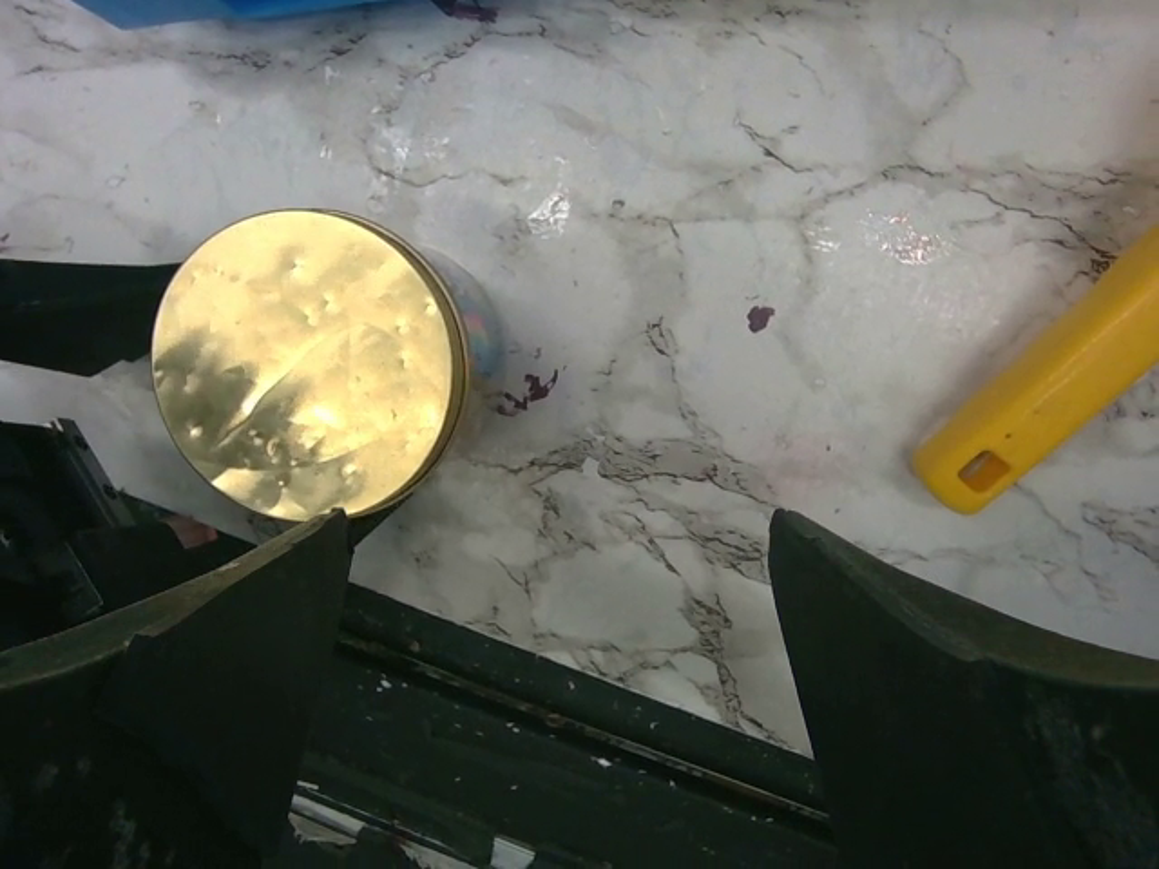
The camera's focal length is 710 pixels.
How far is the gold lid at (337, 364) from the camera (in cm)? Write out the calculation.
Real size ≈ 8.4 cm
Edge pixels: (153, 364), (464, 364)
Size in pixels = 464 - 153 = 311 px
Distance = focal length × real size / size in pixels = 710 × 8.4 / 311 = 19.2 cm
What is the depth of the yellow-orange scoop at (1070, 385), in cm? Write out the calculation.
Real size ≈ 2.6 cm
Edge pixels: (1030, 344), (1095, 412)
Size in pixels = √((1095 - 1030)² + (412 - 344)²) = 94 px
Distance = focal length × real size / size in pixels = 710 × 2.6 / 94 = 19.6 cm
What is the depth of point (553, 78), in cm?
23.5
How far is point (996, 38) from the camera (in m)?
0.21
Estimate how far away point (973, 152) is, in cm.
21.9
